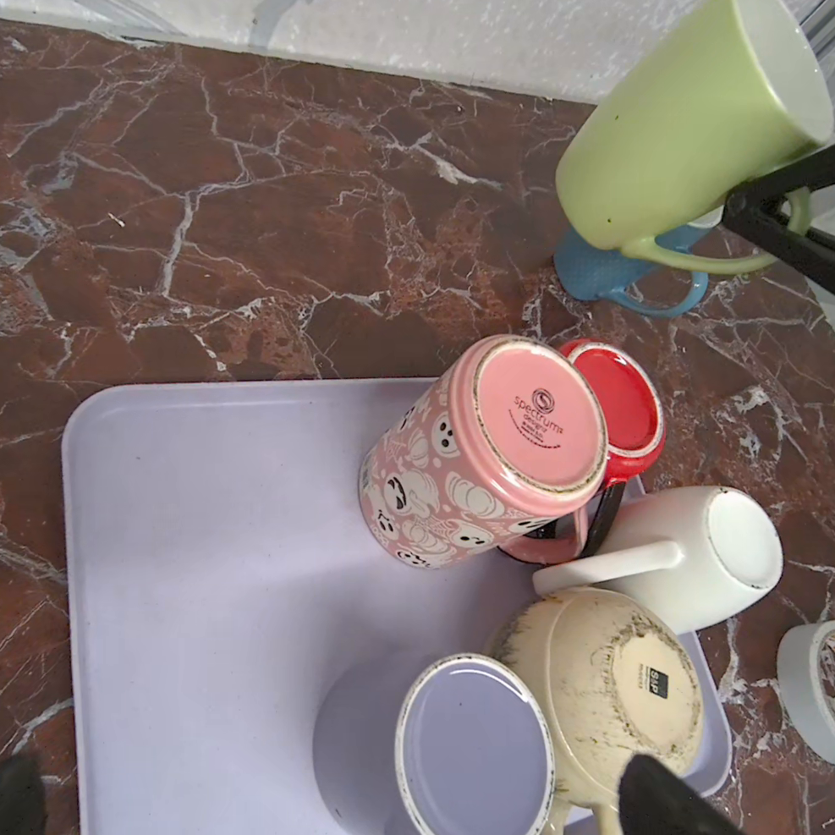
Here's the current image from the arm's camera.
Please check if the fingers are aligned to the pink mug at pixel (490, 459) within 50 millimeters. no
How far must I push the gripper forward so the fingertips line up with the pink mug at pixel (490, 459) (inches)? 6 inches.
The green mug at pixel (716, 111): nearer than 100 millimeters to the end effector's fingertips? no
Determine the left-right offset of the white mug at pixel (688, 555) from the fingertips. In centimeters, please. For the white mug at pixel (688, 555): 18 centimeters right.
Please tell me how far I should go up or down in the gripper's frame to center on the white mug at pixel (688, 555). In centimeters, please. The up/down offset of the white mug at pixel (688, 555) from the tool axis, in the gripper's own frame, is 8 centimeters down.
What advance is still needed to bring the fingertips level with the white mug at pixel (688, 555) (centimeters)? Approx. 18 centimeters.
